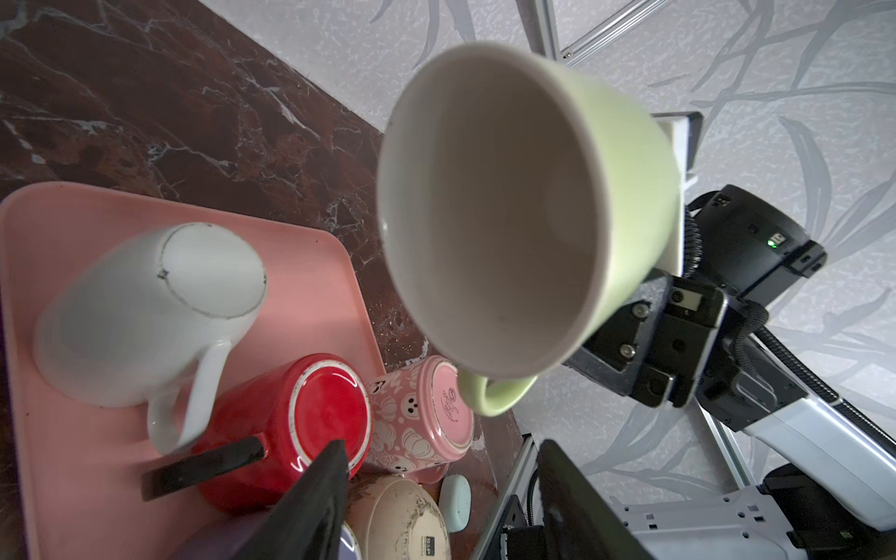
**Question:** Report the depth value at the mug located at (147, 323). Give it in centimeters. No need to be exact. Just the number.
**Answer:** 15

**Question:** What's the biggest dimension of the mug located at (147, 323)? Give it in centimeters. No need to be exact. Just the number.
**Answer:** 12

